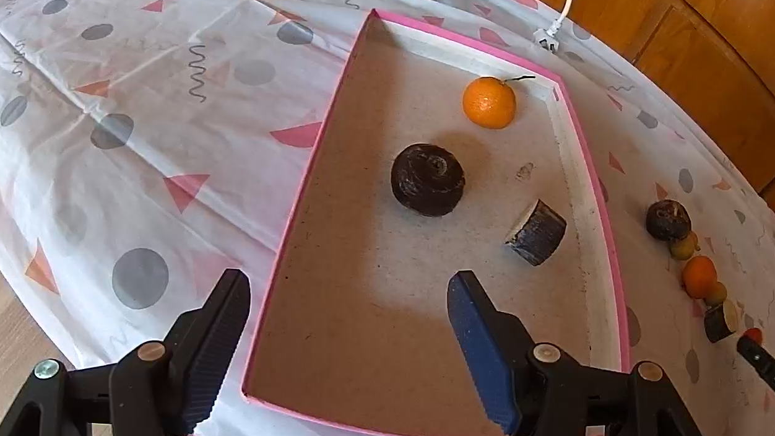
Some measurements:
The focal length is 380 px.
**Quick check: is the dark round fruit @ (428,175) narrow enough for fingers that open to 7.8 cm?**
Yes

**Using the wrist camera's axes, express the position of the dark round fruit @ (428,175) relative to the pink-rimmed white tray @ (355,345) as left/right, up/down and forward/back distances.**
Right 3.9 cm, up 7.6 cm and forward 3.9 cm

